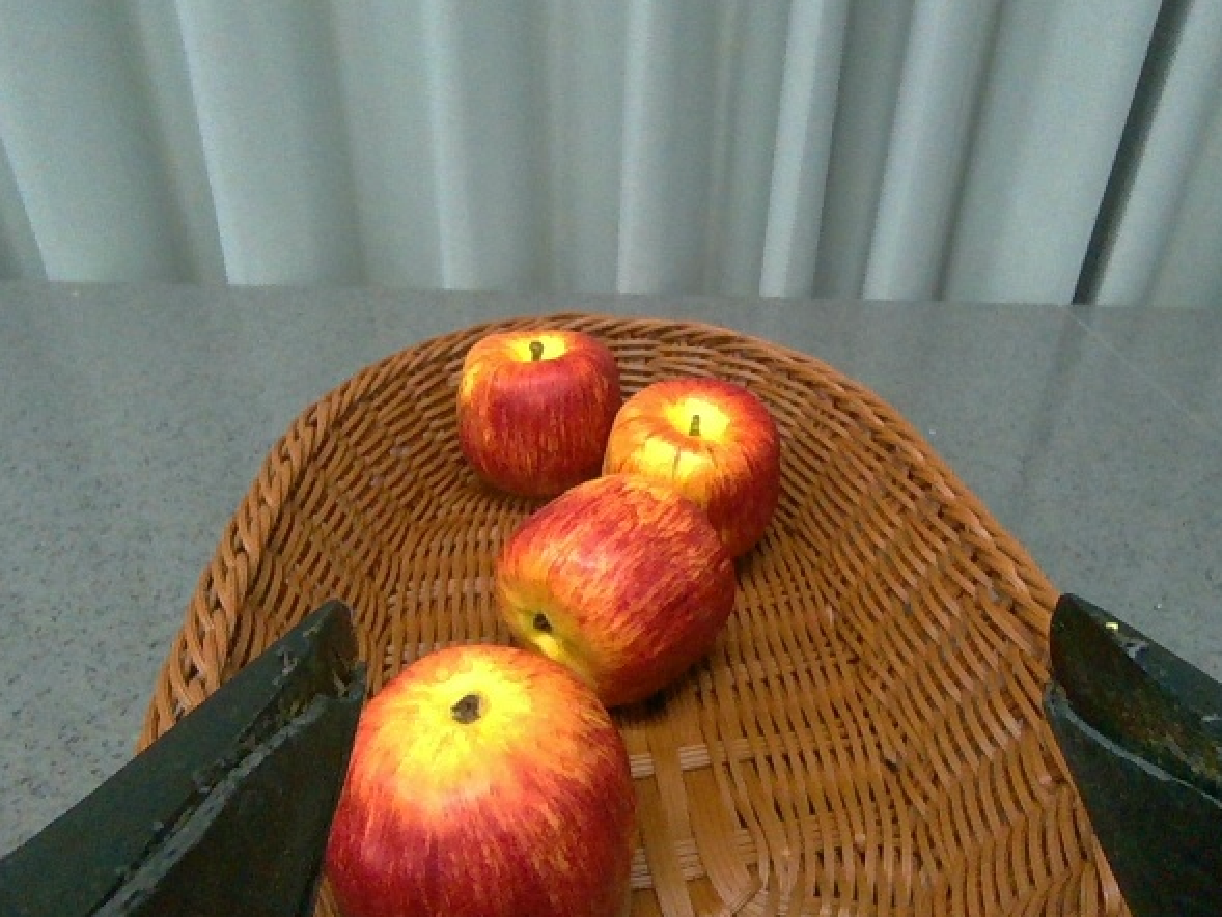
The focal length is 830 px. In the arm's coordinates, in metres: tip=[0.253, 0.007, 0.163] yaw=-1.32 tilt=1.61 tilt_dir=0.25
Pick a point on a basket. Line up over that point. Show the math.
Basket: at (884, 693)
Where the gripper would land: below the image
Gap right in the image ~ 0.083 m
Gap up in the image ~ 0.117 m
Image right, in the arm's axes = (cos(yaw), sin(yaw)) = (cos(-1.32), sin(-1.32)) = (0.248, -0.969)
Image up, in the arm's axes = (-sin(yaw), cos(yaw)) = (0.969, 0.248)
Move = gap right * image right + gap up * image up = 0.083 * (0.248, -0.969) + 0.117 * (0.969, 0.248) = (0.134, -0.051) m
New position = tip + move = (0.253, 0.007) + (0.134, -0.051) = (0.387, -0.044) m
Length of the move = sqrt(0.134**2 + (-0.051)**2) = 0.143 m
Lined up already (within 0.02 m)? 0.143 >= 0.02, so no
